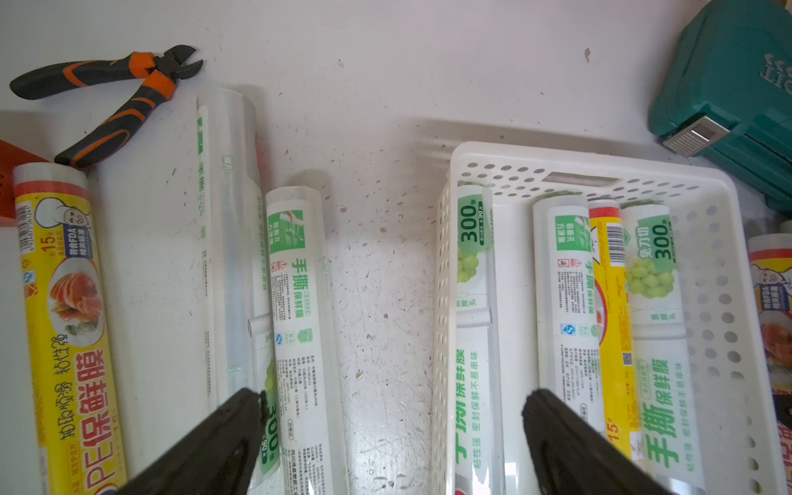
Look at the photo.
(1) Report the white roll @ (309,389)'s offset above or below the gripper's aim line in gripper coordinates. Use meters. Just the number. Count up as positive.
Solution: -0.096
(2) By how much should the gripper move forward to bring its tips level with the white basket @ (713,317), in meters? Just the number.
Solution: 0.126
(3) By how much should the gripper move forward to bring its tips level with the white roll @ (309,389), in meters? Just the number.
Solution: 0.078
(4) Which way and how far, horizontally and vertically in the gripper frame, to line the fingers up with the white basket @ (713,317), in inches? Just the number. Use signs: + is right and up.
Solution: (11.0, -2.9)
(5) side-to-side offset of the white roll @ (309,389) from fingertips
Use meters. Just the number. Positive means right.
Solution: -0.064
